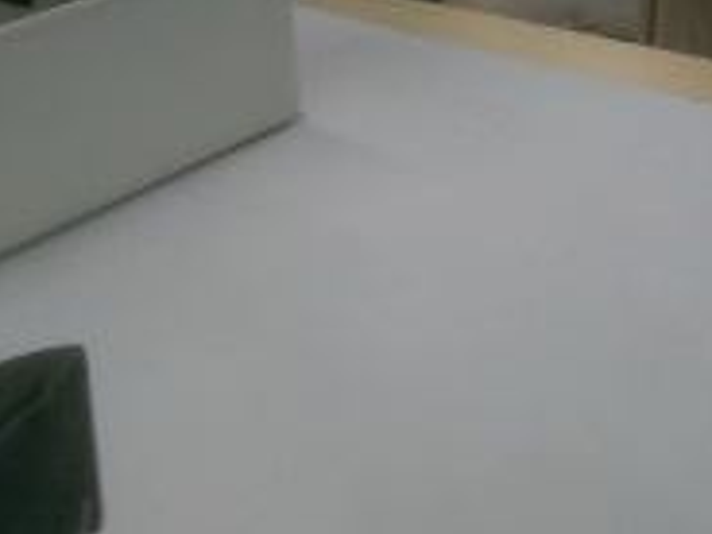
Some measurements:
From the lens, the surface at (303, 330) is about thirty-one centimetres away.
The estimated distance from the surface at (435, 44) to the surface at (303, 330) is twenty-eight centimetres.
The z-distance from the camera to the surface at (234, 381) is twenty-nine centimetres.
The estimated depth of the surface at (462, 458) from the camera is twenty-five centimetres.
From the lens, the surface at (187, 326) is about thirty-two centimetres away.
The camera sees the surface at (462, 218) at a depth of thirty-six centimetres.
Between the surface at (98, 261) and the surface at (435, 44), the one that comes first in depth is the surface at (98, 261).
